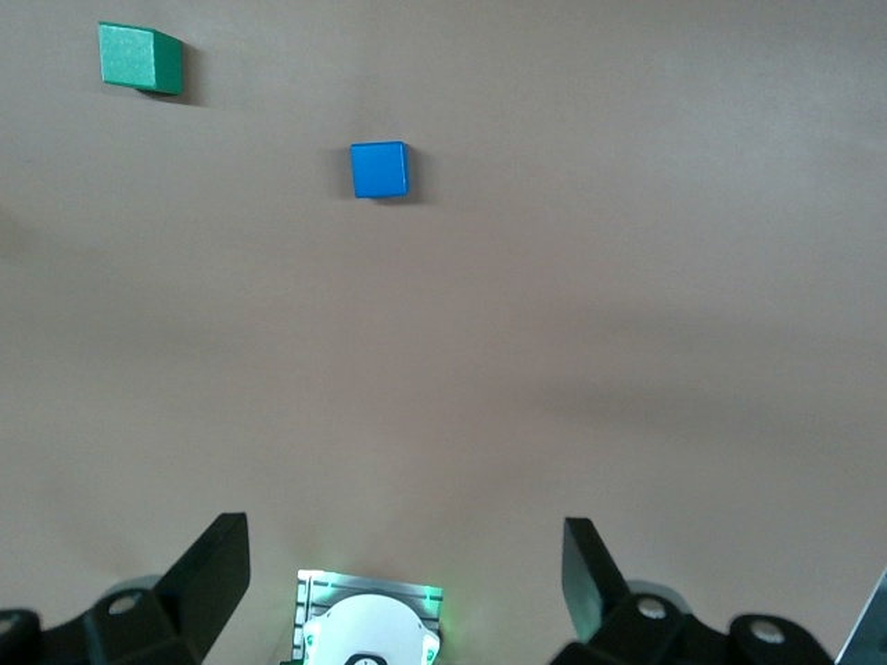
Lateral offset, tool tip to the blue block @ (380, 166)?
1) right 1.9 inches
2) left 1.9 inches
2) left 1.9 inches
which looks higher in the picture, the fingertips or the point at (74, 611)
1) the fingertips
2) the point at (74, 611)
1) the fingertips
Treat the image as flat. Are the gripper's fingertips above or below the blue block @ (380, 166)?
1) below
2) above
1) below
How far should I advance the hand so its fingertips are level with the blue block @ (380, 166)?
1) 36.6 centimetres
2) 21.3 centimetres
1) 36.6 centimetres
